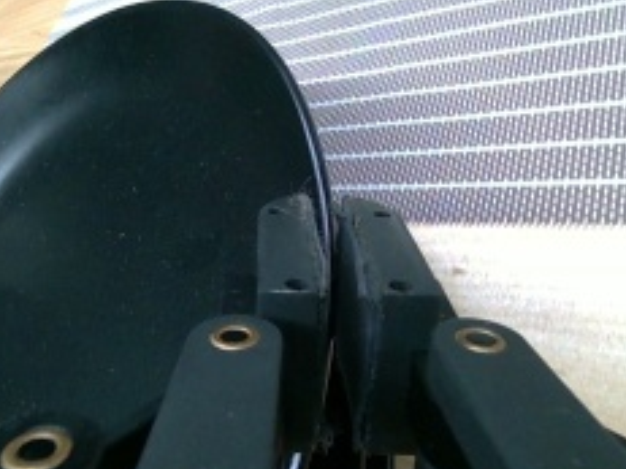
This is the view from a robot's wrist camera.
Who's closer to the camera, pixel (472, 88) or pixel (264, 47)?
It's pixel (264, 47).
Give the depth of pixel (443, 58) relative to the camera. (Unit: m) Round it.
Roughly 0.21 metres.
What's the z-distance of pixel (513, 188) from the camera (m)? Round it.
It's roughly 0.17 metres from the lens.
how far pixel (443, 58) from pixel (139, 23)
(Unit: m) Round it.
~0.11 metres
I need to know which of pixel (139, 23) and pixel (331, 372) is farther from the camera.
The more distant is pixel (139, 23).
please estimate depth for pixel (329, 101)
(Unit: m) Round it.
The camera is 0.22 metres from pixel (329, 101).
